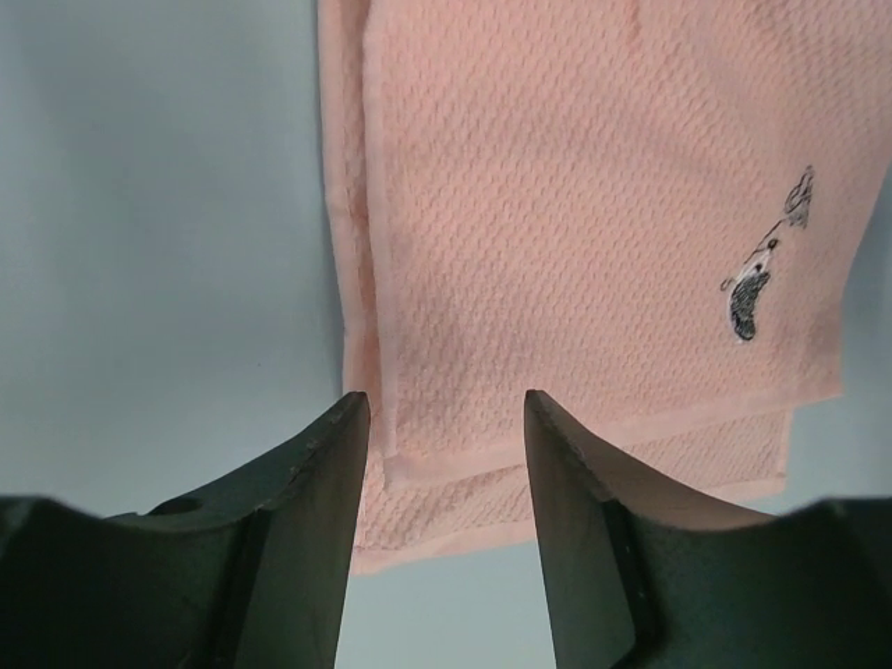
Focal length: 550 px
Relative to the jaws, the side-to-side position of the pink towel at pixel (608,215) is 6.9 centimeters right.
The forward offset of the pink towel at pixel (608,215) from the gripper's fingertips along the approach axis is 9.6 centimeters.
